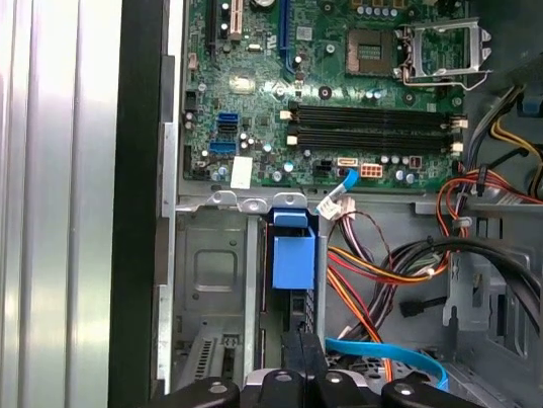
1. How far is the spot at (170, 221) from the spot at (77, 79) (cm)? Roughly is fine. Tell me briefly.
Best guess: 23 cm.
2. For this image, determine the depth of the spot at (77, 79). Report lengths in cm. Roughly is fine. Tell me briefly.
I'd estimate 35 cm.
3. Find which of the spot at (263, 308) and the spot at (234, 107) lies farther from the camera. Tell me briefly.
The spot at (234, 107) is further.
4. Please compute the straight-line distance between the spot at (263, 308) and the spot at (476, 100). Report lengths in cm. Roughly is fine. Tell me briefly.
Around 29 cm, point to point.
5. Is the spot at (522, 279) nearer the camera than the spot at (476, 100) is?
yes
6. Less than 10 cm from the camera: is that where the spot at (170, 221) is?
no
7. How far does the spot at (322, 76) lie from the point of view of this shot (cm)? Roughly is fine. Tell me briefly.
About 35 cm.
